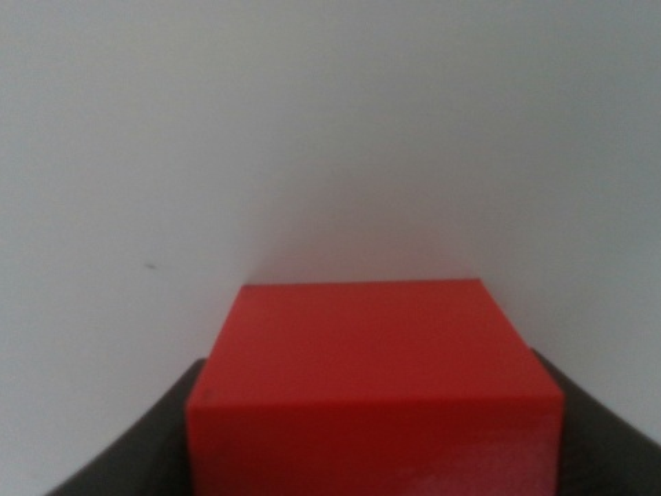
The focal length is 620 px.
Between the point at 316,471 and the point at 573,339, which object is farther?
the point at 573,339

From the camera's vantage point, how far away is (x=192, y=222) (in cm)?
13.1

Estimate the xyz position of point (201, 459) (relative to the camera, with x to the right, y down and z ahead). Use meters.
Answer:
(-0.018, 0.030, 0.088)

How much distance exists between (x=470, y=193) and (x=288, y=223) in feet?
0.127

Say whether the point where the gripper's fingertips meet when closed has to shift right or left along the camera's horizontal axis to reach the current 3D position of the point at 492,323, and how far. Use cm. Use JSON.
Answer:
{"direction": "right", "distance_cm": 2.1}

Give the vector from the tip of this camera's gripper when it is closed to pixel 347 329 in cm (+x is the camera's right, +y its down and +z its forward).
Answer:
(-0.6, -1.4, -0.6)

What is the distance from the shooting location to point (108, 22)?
12.3 centimetres

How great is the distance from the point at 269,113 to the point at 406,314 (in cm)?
4.9

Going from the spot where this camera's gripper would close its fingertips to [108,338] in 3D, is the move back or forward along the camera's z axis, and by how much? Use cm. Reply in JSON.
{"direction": "forward", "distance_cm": 1.9}

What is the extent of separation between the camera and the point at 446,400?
8.8 cm

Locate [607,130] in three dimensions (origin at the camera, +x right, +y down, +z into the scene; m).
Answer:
(0.057, -0.024, 0.126)

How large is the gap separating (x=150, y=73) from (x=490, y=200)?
0.241ft

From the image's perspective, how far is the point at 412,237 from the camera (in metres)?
0.132

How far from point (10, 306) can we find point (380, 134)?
0.283ft

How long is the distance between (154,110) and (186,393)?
0.190ft

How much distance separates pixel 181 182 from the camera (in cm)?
13.0

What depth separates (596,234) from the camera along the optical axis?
0.430 ft

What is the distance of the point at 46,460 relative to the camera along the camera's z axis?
0.143 metres

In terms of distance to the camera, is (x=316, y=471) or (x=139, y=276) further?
(x=139, y=276)

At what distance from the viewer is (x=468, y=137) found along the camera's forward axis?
12.7 centimetres

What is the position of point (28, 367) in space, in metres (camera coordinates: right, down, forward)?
(-0.066, 0.026, 0.139)

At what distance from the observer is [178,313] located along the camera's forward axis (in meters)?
0.136

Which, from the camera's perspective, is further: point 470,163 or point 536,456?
point 470,163

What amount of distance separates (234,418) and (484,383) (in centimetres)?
3.7

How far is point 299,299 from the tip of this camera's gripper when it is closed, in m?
0.026
